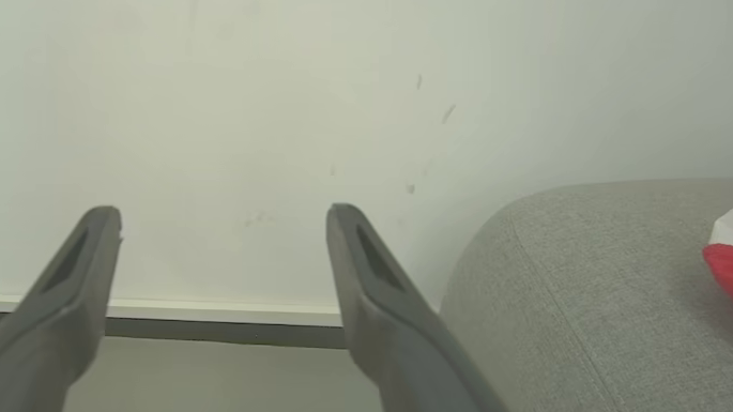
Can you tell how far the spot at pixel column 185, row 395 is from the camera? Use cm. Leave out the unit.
64.7
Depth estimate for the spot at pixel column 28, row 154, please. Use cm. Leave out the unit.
56.6
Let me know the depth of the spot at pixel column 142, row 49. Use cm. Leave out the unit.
51.5
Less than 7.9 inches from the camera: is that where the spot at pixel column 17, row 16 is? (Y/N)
N.
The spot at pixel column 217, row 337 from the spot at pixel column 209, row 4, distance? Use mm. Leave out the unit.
448
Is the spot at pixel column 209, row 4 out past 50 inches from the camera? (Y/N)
N.
